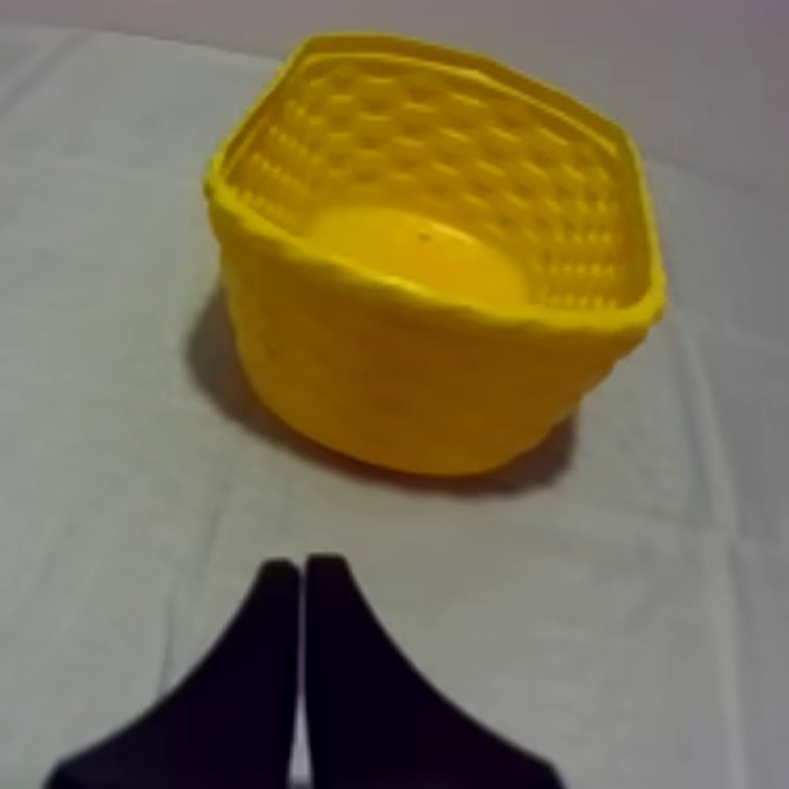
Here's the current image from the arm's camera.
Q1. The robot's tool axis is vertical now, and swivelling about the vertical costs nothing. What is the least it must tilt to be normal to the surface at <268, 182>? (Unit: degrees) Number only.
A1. 78

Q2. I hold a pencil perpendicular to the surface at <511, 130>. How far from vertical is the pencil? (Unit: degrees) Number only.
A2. 83

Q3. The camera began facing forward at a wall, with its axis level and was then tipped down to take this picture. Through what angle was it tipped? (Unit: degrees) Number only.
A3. 44

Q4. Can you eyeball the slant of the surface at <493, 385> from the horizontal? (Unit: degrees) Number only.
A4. 82

